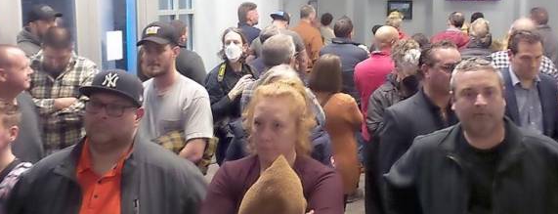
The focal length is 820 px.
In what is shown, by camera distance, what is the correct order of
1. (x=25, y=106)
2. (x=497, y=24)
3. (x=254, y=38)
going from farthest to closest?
(x=497, y=24) → (x=254, y=38) → (x=25, y=106)

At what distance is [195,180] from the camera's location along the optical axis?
109 inches

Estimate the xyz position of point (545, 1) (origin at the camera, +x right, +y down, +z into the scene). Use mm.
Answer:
(4780, -1891, 14665)

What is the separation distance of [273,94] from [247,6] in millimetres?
5676

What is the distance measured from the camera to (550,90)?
414cm

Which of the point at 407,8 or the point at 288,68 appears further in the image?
the point at 407,8

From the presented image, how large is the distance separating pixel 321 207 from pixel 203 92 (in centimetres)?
149

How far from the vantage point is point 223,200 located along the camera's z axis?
263 centimetres

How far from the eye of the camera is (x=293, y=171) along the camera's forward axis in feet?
8.25

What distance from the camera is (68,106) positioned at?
439 centimetres

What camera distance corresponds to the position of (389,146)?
3.64 metres

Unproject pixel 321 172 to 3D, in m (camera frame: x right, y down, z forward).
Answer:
(0.14, 0.21, 2.66)

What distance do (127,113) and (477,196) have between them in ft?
3.80

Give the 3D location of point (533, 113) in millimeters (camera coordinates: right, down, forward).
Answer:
(1269, 34, 4086)

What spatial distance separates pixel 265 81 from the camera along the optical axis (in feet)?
12.7

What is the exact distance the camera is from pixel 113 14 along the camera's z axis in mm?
7545

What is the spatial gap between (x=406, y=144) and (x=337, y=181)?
3.31 ft

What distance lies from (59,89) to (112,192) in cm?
195

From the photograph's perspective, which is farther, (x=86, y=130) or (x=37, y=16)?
(x=37, y=16)

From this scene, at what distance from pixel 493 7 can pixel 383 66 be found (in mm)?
10319

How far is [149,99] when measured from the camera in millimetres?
3971

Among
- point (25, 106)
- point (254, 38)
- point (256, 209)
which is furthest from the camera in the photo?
point (254, 38)

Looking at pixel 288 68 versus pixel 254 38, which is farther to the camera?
pixel 254 38
